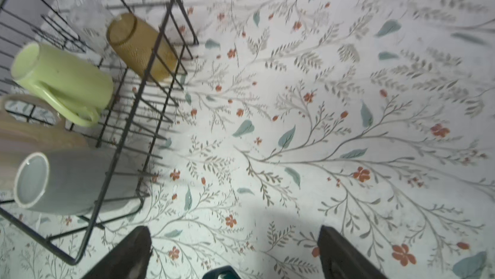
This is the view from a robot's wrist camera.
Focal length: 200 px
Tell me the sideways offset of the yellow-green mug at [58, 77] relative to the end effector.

9.6 inches to the left.

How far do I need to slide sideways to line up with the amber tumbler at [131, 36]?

5.2 inches to the left.

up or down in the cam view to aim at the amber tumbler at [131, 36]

Up.

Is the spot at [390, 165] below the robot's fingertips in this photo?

No.

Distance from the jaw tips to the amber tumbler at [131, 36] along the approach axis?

About 8.6 inches.

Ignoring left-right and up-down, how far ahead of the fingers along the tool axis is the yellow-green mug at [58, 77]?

About 8.5 inches.

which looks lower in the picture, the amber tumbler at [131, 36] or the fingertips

The fingertips.

